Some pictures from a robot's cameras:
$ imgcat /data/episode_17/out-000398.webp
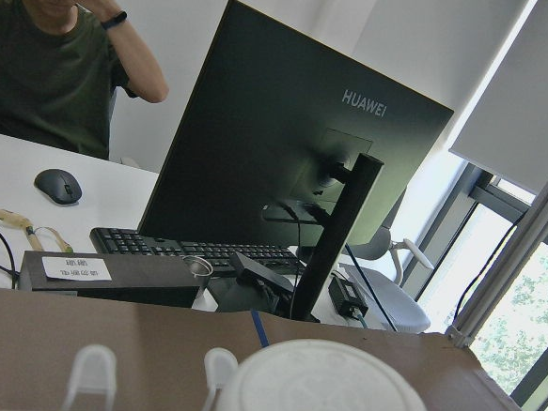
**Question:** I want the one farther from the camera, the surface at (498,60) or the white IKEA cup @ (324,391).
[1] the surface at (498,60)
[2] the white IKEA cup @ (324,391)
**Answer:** [1]

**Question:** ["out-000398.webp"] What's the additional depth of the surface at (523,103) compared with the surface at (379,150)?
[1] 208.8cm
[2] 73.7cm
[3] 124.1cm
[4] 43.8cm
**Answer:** [3]

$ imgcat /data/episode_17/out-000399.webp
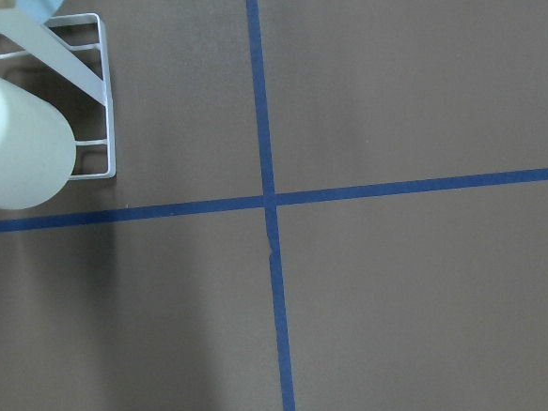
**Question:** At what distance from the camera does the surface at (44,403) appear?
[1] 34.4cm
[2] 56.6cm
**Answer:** [1]

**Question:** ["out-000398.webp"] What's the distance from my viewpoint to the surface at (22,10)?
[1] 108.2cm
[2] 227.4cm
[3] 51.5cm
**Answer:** [1]

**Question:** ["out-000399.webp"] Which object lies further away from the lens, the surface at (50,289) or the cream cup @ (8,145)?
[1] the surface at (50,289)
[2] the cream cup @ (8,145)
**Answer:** [1]

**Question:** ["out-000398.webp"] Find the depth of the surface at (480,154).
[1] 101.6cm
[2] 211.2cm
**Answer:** [2]

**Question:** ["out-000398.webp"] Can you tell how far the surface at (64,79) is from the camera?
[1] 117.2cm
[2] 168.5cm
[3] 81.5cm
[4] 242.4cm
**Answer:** [1]

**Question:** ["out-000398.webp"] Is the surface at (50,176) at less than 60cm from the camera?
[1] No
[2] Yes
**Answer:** [1]

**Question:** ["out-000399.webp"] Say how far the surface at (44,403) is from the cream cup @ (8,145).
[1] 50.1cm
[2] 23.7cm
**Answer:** [2]

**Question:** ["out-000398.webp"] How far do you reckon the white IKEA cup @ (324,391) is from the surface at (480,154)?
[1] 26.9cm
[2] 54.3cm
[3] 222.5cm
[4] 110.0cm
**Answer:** [3]

